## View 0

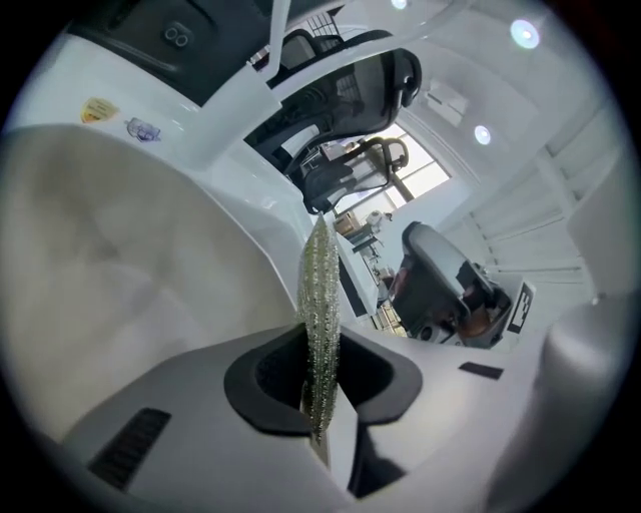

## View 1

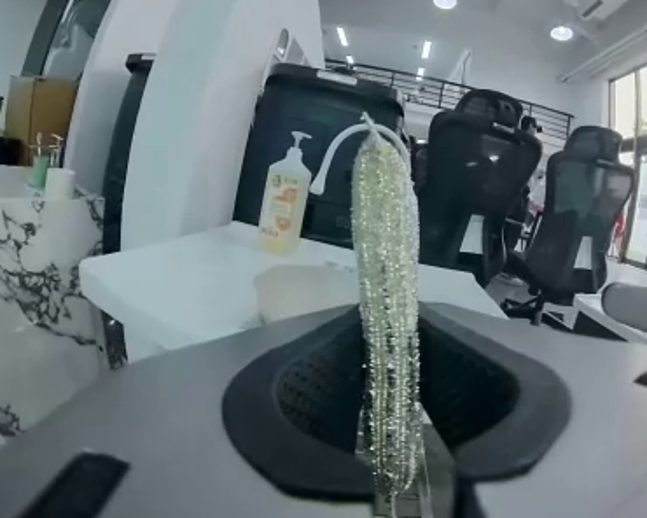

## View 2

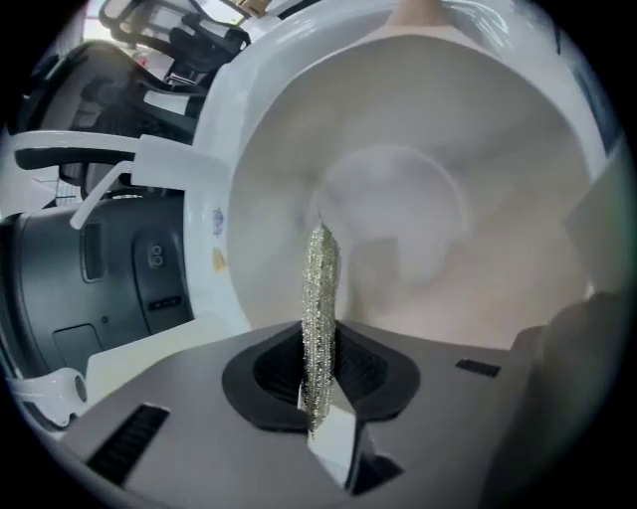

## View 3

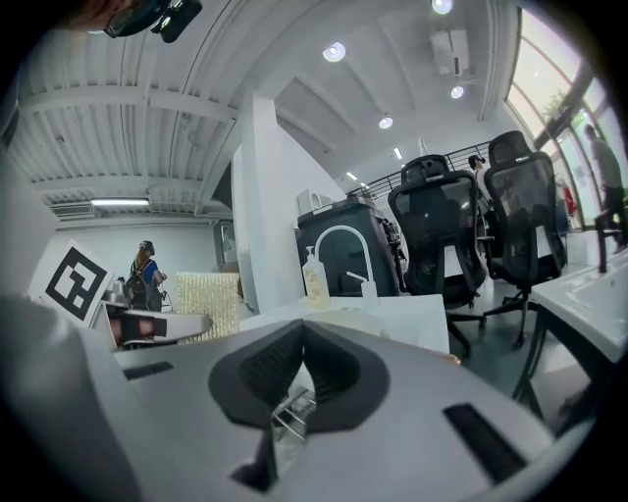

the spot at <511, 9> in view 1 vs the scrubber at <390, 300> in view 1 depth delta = 2825 mm.
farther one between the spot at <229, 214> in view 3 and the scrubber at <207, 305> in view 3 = The spot at <229, 214> in view 3.
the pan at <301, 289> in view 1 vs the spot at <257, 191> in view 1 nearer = The pan at <301, 289> in view 1.
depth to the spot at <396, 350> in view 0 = 61 mm.
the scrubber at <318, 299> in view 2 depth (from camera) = 88 mm.
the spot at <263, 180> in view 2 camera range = 169 mm.
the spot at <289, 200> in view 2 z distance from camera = 191 mm.
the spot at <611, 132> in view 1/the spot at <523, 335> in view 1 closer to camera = The spot at <523, 335> in view 1.
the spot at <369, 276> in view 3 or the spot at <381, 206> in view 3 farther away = The spot at <381, 206> in view 3.
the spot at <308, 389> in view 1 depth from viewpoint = 84 mm.
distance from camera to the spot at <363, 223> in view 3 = 816 mm.
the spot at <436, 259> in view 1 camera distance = 992 mm.
